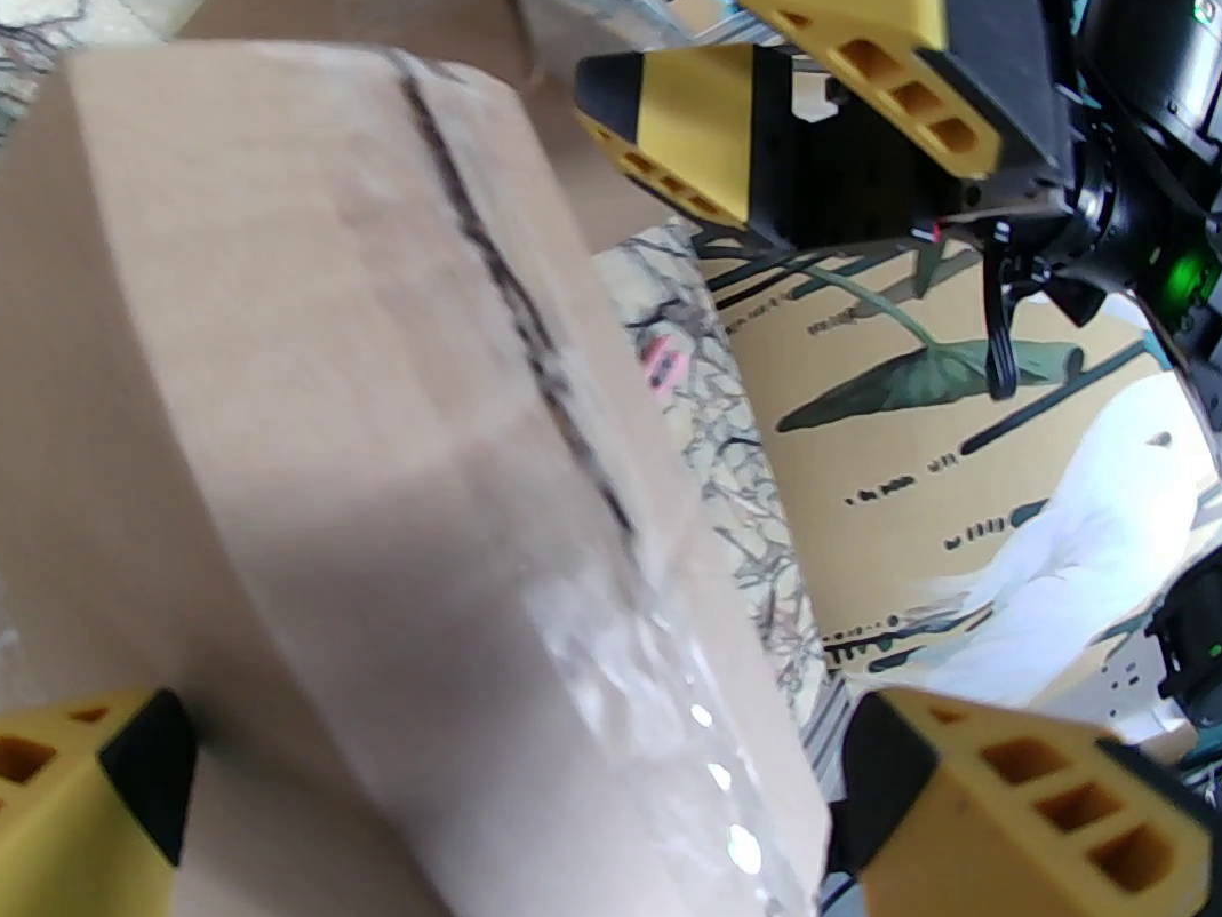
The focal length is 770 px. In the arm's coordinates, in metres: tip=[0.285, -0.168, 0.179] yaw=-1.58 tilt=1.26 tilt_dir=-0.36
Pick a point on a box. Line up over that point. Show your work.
Box: at (276, 415)
Going straight down, the gripper lands at: (75, 739)
Gap right in the picture ≈ -0.033 m (measured parallel to the ground, though from here the point appears right of the landing spot)
Gap up in the picture ≈ 0.033 m
Picture right, in the arm's axes = (cos(yaw), sin(yaw)) = (cos(-1.58), sin(-1.58)) = (-0.009, -1.000)
Picture up, in the arm's axes = (-sin(yaw), cos(yaw)) = (1.000, -0.009)
Move = gap right × picture right + gap up × picture up = -0.033 × (-0.009, -1.000) + 0.033 × (1.000, -0.009) = (0.033, 0.033) m
New position = tip + move = (0.285, -0.168) + (0.033, 0.033) = (0.318, -0.135) m
Distance to move = √(0.033² + 0.033²) = 0.047 m
Lined up to begin with (within 0.02 m)? 0.047 ≥ 0.02, so no
